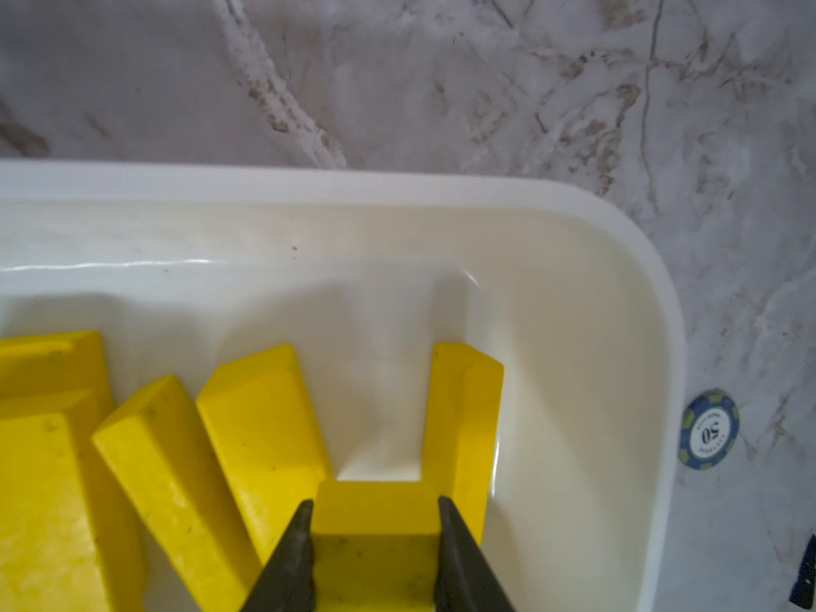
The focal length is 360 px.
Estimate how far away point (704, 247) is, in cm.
16.8
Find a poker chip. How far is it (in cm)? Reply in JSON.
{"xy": [709, 430], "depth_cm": 18.6}
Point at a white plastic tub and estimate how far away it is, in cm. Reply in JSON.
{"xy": [205, 263], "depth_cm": 11.7}
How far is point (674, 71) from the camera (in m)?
0.15
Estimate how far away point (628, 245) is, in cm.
8.0
